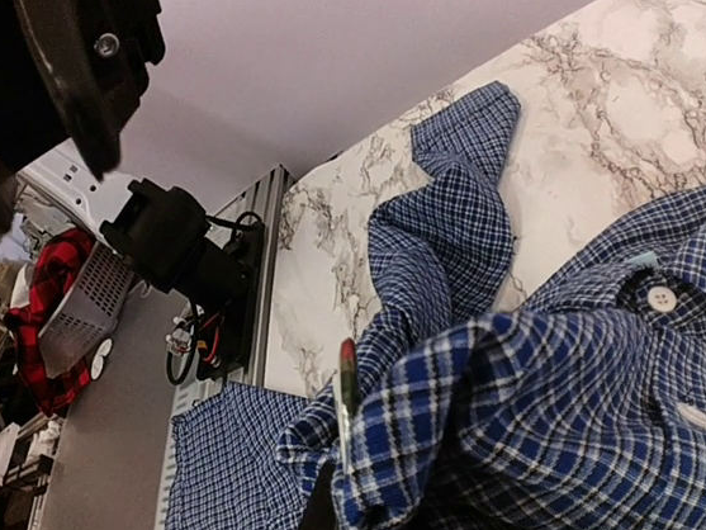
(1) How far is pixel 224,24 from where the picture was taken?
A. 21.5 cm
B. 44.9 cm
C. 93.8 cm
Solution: B
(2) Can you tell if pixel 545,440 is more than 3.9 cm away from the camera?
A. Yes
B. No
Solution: A
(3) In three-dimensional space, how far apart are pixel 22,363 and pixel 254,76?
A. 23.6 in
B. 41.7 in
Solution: A
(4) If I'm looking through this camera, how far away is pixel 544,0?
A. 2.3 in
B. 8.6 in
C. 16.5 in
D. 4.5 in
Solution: C
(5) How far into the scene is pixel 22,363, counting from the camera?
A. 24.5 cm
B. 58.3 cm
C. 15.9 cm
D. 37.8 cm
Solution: B
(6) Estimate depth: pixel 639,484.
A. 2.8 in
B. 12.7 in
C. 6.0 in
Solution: A
